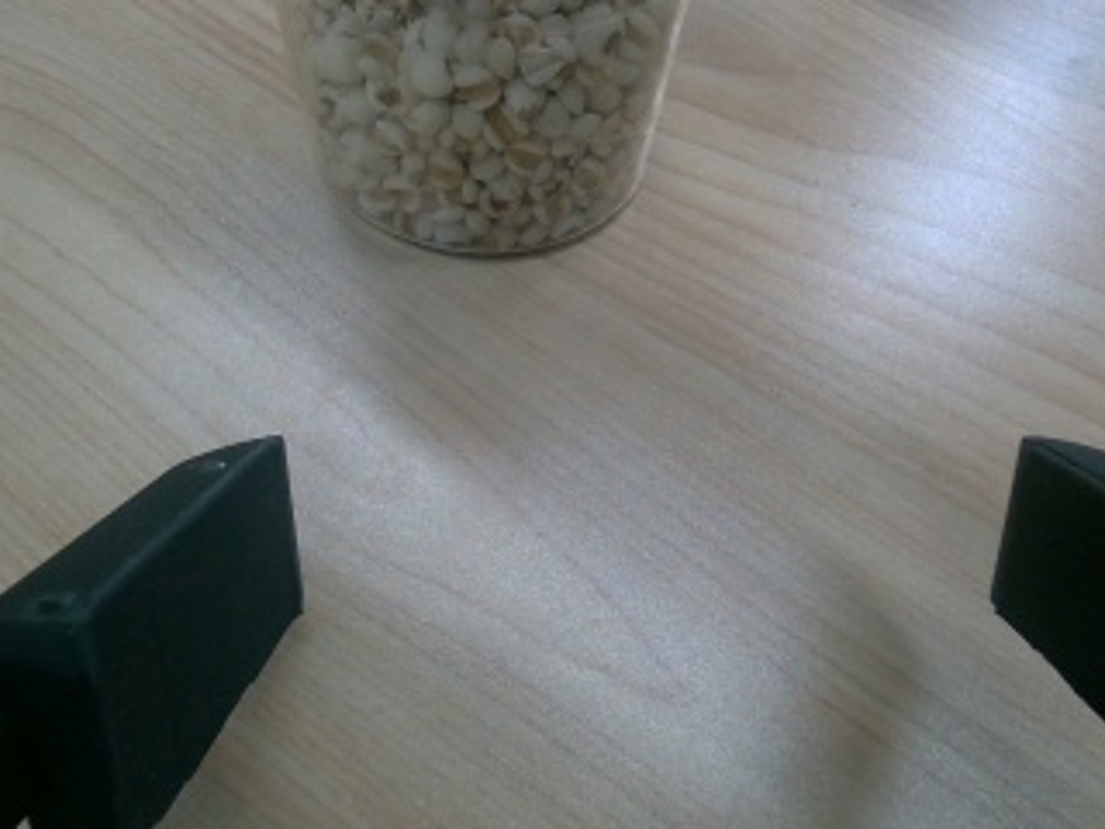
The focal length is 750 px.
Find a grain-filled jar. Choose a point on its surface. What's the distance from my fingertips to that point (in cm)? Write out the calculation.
Where the fingertips would meet: pixel (641, 472), depth ≈ 11.2 cm
Grain-filled jar: pixel (485, 98), depth ≈ 10.8 cm
Ahead = object depth - fingertip depth = 10.8 - 11.2 = -0.4 cm
Right of the fingertips ≈ -2.3 cm
Down from the fingertips ≈ -5.4 cm
Distance = √(ahead² + right² + down²) = √((-0.4)² + (-2.3)² + (-5.4)²) = 5.9 cm
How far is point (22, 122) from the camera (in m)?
0.14
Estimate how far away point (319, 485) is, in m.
0.11
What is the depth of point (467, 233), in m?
0.13
